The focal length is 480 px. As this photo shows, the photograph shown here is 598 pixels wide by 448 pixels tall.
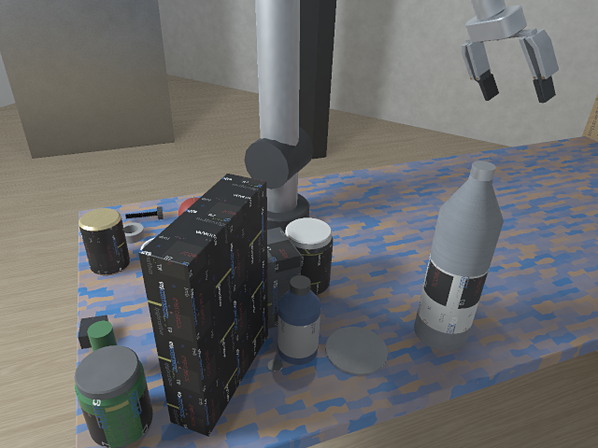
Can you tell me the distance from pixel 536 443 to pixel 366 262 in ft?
2.88

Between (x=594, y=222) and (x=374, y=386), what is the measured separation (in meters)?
0.75

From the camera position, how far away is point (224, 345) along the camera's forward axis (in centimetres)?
62.1

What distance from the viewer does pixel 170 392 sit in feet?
2.02

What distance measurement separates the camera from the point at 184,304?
1.686 feet

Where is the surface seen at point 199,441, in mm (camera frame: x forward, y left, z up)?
(631, 131, -287)

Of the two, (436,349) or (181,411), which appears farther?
(436,349)

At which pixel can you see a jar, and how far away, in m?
[313, 250], 0.819 m

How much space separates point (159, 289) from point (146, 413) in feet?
0.70

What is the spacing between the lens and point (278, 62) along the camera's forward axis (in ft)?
2.88

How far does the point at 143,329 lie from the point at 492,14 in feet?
2.37

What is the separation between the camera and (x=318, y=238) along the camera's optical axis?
0.82m

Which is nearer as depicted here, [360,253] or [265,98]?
[265,98]

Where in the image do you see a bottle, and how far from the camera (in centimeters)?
[459, 261], 68.1 centimeters

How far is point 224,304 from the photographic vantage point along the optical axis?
0.59 meters

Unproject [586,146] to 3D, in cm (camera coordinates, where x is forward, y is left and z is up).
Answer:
(151.0, -90.6, 24.6)

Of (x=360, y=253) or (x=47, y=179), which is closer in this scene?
(x=360, y=253)

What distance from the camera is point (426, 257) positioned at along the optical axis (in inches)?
38.98

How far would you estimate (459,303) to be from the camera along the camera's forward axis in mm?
720

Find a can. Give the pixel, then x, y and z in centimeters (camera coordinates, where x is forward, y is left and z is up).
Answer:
(105, 241), at (86.6, 35.0, -3.1)
